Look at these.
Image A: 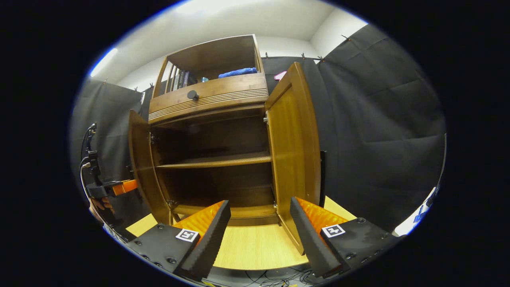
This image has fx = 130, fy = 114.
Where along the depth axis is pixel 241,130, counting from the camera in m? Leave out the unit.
0.832
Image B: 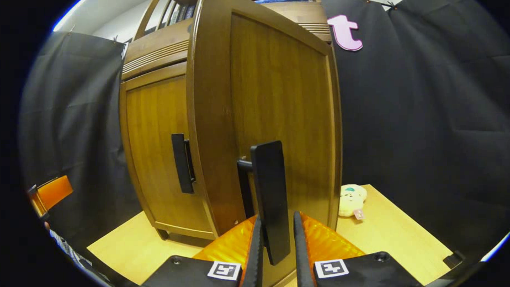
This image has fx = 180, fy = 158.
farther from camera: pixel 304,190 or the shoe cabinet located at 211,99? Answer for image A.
shoe cabinet located at 211,99
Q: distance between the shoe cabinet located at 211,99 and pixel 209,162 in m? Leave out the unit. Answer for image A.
0.293
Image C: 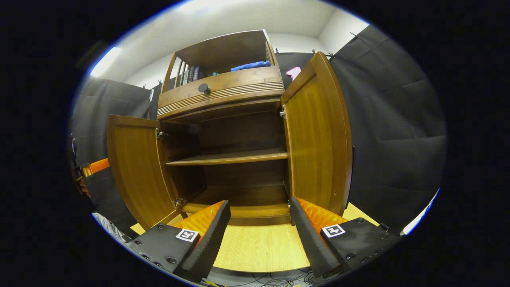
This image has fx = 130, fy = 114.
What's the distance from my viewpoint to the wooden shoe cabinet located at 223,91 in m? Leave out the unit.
0.433
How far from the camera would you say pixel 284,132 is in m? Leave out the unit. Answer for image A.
0.304
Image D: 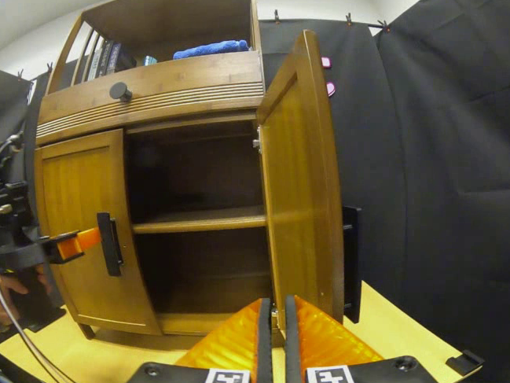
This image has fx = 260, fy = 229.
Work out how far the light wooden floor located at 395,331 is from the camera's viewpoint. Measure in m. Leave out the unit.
0.475
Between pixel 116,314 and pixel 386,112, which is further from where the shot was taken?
pixel 386,112
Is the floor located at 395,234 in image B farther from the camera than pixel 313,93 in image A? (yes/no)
no
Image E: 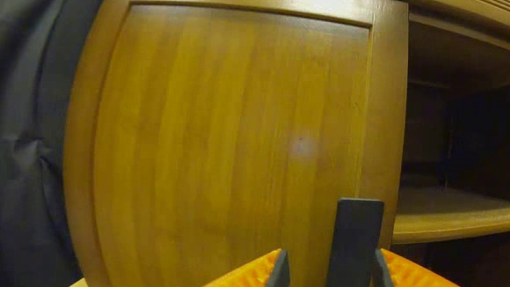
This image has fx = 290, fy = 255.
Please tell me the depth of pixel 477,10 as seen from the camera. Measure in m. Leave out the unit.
0.171
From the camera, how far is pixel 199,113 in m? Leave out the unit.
0.198
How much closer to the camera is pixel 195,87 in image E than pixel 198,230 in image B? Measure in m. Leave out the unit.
0.250
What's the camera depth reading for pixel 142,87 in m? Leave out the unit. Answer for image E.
0.199
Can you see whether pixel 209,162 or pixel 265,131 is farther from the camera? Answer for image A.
pixel 265,131
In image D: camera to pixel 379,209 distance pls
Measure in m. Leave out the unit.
0.968
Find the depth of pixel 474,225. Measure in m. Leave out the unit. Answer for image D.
0.644
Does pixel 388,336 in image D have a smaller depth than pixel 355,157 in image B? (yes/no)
yes
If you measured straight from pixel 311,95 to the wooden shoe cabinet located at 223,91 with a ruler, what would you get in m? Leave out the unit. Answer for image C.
0.343
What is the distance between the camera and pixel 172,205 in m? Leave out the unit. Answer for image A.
0.530
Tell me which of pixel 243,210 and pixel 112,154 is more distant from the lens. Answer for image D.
pixel 243,210
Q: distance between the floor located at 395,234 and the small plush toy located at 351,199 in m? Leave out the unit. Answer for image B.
0.249
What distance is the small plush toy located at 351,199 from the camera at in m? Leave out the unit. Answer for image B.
0.576
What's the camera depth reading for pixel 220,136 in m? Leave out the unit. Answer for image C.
0.833
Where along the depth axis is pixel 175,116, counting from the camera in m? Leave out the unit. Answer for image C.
0.472
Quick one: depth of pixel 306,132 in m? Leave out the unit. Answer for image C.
0.277
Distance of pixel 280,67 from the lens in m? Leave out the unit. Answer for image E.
0.193
